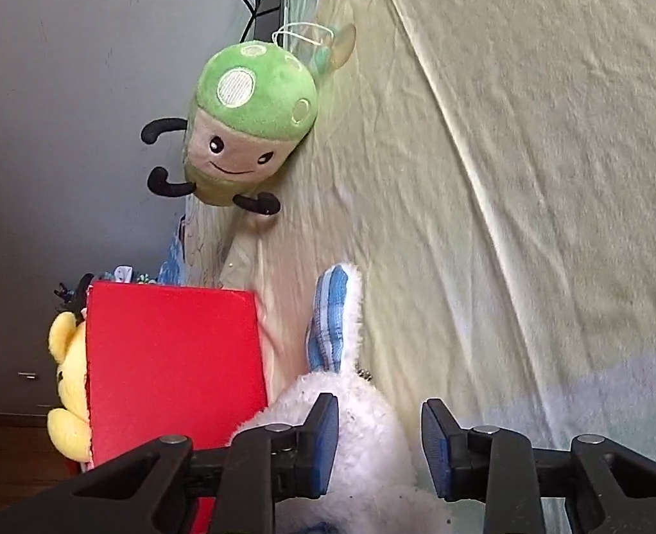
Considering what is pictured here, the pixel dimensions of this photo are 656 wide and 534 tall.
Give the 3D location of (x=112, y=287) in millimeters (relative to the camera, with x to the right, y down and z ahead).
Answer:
(-158, 13, 324)

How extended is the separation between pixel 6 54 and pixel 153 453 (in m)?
0.729

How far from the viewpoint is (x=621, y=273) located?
10.9cm

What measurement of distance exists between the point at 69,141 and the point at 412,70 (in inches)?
28.69

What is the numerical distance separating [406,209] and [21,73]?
686mm

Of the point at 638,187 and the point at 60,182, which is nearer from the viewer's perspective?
the point at 638,187

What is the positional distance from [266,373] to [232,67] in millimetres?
210

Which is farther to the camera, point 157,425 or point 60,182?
point 60,182

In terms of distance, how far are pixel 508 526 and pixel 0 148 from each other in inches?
36.27

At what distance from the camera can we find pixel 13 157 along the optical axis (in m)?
0.719

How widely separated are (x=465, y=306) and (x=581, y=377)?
0.054 meters

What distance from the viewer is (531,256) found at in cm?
13.9

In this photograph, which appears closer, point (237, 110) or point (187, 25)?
point (237, 110)

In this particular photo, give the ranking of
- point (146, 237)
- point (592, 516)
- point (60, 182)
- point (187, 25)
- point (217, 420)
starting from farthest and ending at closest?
point (146, 237), point (60, 182), point (187, 25), point (217, 420), point (592, 516)

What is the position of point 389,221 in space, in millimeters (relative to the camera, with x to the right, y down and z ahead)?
(28, -21, 212)

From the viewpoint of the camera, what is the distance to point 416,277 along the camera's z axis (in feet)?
0.627

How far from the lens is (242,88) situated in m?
0.262

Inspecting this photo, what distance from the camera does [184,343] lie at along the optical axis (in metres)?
0.330

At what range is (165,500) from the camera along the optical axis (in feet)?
0.224

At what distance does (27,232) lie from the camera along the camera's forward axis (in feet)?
3.007

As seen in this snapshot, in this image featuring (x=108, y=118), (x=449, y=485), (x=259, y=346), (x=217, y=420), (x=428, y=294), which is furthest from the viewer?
(x=108, y=118)

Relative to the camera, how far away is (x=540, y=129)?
13.7cm

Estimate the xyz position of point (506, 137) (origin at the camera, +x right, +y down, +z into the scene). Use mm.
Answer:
(60, -45, 151)
